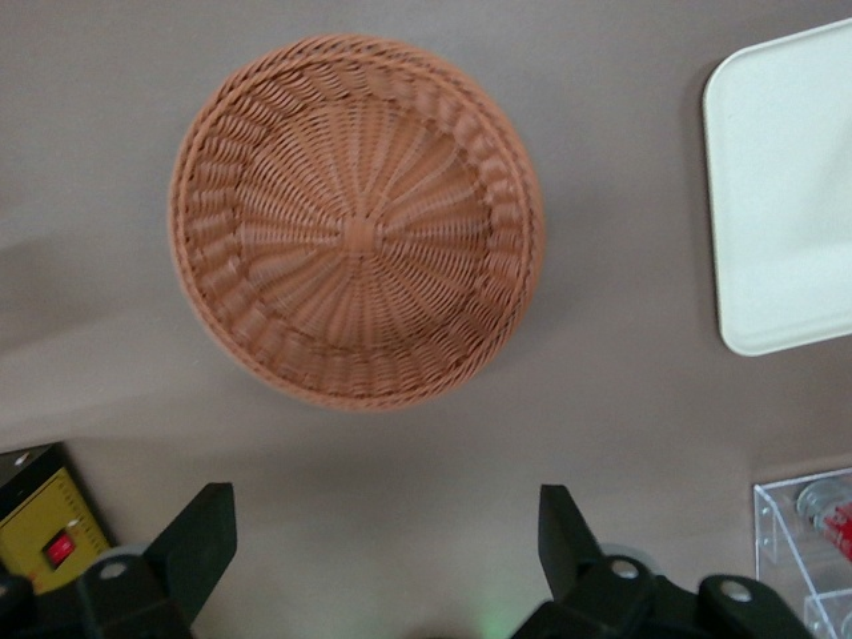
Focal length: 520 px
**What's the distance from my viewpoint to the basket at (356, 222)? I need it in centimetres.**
44.0 cm

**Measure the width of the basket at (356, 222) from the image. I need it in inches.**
11.3 in

